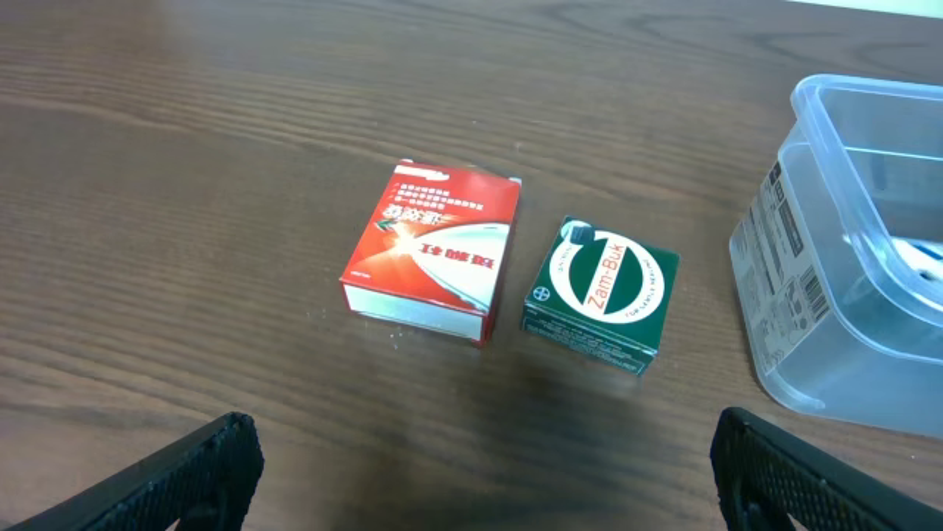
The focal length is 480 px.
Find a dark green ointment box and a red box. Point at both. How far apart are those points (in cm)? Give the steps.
Dark green ointment box: at (600, 292), depth: about 22.6 cm
Red box: at (423, 266), depth: about 22.7 cm
Offset across the image: about 8.4 cm
Depth offset = 22.7 - 22.6 = 0.1 cm
Total distance = sqrt(offset across the image^2 + depth offset^2) = sqrt(8.4^2 + 0.1^2) = 8.4 cm
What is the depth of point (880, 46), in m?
0.445
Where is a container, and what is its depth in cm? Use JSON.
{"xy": [836, 238], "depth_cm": 17.0}
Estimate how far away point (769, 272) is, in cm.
21.8
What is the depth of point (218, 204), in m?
0.284
